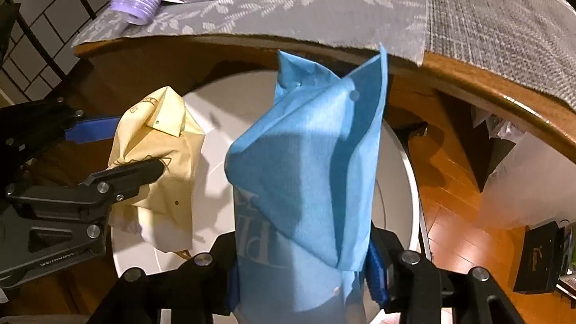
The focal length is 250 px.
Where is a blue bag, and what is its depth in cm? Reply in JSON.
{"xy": [307, 188], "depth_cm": 7.4}
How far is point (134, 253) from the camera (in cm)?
17.9
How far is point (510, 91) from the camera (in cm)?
8.3
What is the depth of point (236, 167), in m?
0.08
